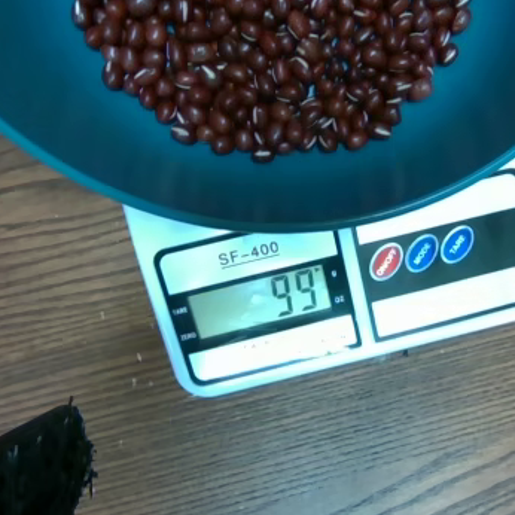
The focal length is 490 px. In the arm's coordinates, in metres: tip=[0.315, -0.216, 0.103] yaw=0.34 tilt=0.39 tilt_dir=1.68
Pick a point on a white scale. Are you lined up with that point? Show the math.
White scale: pixel (283, 305)
Going straight down, the gripper lands at: (302, 332)
Error right in the image ≈ -0.008 m
Error up in the image ≈ 0.010 m
Image right, in the arm's axes = (cos(yaw), sin(yaw)) = (cos(0.34), sin(0.34)) = (0.943, 0.333)
Image up, in the arm's axes = (-sin(yaw), cos(yaw)) = (-0.333, 0.943)
Move = error right × image right + error up × image up = -0.008 × (0.943, 0.333) + 0.010 × (-0.333, 0.943) = (-0.011, 0.007) m
Goal = tip + move = (0.315, -0.216) + (-0.011, 0.007) = (0.304, -0.209) m
Length of the move = √((-0.011)² + 0.007²) = 0.013 m
Lined up (within 0.02 m)? 0.013 < 0.02, so yes
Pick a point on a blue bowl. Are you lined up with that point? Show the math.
Blue bowl: pixel (2, 45)
Going straight down, the gripper lands at: (302, 332)
Error right in the image ≈ -0.074 m
Error up in the image ≈ 0.082 m
Image right, in the arm's axes = (cos(yaw), sin(yaw)) = (cos(0.34), sin(0.34)) = (0.943, 0.333)
Image up, in the arm's axes = (-sin(yaw), cos(yaw)) = (-0.333, 0.943)
Move = error right × image right + error up × image up = -0.074 × (0.943, 0.333) + 0.082 × (-0.333, 0.943) = (-0.097, 0.053) m
Goal = tip + move = (0.315, -0.216) + (-0.097, 0.053) = (0.218, -0.163) m
Length of the move = √((-0.097)² + 0.053²) = 0.111 m
Lined up (within 0.02 m)? 0.111 ≥ 0.02, so no
